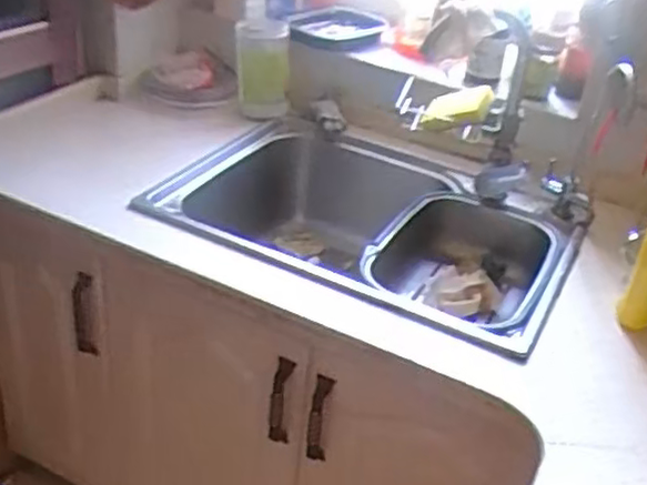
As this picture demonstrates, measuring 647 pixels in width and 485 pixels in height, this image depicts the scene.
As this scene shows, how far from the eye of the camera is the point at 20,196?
1.13 m

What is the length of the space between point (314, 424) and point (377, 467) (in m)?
0.11

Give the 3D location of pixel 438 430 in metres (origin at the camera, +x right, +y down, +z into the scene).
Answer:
(0.153, 0.249, 1.002)

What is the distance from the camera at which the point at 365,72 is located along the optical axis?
1.38m

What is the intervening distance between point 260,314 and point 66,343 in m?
0.47

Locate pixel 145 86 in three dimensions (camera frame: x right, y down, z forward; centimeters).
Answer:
(-32.1, -28.3, 137.5)

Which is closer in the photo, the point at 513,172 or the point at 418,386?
the point at 418,386

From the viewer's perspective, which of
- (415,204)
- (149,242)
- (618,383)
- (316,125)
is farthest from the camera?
(316,125)

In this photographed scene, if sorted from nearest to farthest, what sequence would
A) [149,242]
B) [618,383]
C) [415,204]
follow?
[618,383] → [149,242] → [415,204]

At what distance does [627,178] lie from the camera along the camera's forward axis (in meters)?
1.21

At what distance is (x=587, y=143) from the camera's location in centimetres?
117.6

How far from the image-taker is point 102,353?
1319 millimetres

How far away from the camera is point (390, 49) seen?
1.38 m

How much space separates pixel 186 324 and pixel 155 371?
0.15m

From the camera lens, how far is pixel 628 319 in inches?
39.76

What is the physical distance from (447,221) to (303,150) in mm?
293

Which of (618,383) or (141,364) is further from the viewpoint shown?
(141,364)

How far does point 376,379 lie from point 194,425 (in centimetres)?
42.8

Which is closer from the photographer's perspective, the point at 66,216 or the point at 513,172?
the point at 66,216

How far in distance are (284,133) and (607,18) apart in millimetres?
566

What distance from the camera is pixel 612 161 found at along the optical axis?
119.2 centimetres

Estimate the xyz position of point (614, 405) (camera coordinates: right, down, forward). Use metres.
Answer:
(0.337, 0.189, 0.869)

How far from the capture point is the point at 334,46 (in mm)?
1383
